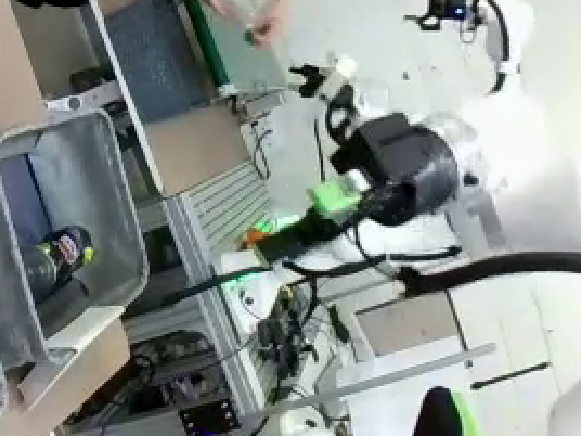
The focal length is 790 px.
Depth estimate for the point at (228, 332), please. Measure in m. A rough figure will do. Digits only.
2.02
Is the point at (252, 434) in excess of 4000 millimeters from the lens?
nope
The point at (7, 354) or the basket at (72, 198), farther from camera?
basket at (72, 198)
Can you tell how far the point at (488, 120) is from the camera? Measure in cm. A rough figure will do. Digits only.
72
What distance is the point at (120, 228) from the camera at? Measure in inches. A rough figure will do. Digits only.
36
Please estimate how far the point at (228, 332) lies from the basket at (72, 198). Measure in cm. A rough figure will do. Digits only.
116
